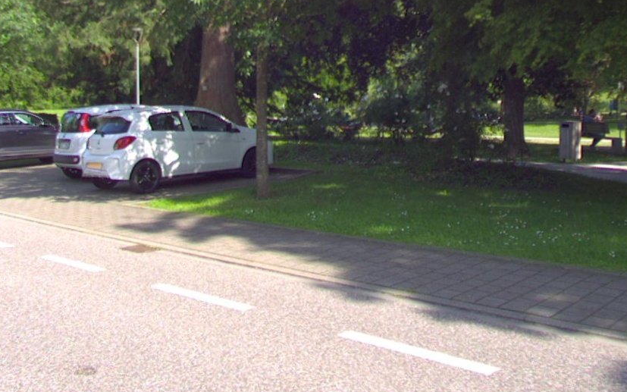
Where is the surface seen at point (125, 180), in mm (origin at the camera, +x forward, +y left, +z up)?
(12985, 3212, 279)

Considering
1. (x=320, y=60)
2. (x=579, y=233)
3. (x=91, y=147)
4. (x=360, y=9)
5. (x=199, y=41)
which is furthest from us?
(x=199, y=41)

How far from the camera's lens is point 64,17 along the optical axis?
92.4 ft

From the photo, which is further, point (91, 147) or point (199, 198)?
point (91, 147)

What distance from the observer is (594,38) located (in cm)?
800

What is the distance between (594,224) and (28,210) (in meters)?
8.42

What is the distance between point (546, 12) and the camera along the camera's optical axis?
8378 mm

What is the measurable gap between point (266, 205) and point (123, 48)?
20499 mm

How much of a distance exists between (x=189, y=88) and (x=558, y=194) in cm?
2749

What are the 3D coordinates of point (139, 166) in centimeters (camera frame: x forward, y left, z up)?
(1317, 302, 51)

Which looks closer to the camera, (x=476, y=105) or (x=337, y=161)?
(x=476, y=105)

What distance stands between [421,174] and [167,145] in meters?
4.65

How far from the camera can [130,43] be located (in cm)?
2753

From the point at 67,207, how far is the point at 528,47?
7.65 m

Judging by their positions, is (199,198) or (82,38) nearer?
(199,198)

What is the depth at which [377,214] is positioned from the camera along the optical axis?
32.8ft

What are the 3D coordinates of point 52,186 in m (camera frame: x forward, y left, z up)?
(15.64, 5.37, 0.21)

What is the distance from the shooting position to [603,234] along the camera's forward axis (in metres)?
8.07

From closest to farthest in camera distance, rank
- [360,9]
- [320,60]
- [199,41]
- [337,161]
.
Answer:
[360,9] < [337,161] < [320,60] < [199,41]

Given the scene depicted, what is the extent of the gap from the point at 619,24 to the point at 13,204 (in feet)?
32.7

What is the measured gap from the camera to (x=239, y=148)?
14.6m

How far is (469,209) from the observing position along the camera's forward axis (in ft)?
33.4

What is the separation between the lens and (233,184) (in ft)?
46.9
